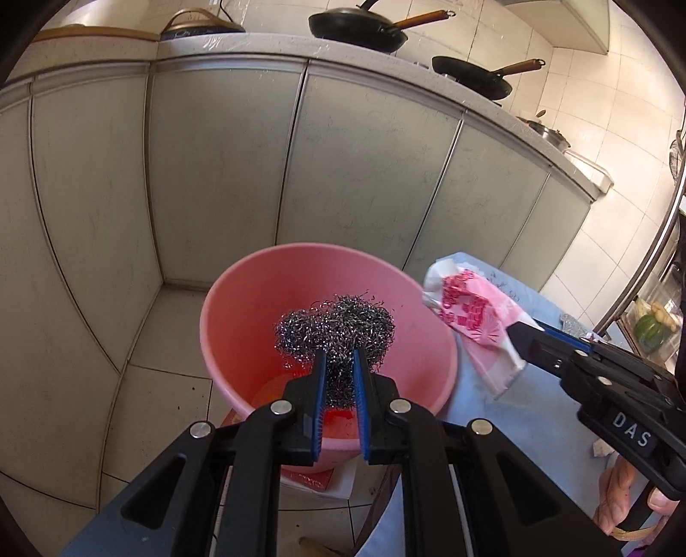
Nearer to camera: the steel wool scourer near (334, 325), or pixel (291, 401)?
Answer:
pixel (291, 401)
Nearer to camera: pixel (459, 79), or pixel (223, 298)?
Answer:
pixel (223, 298)
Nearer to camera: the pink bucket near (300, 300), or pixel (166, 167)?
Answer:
the pink bucket near (300, 300)
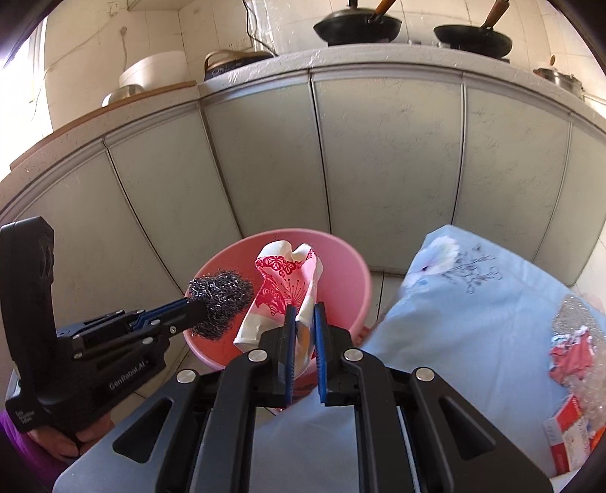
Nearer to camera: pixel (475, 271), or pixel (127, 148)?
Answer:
pixel (475, 271)
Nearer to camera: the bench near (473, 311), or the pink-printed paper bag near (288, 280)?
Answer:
the pink-printed paper bag
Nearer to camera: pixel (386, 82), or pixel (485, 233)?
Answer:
pixel (386, 82)
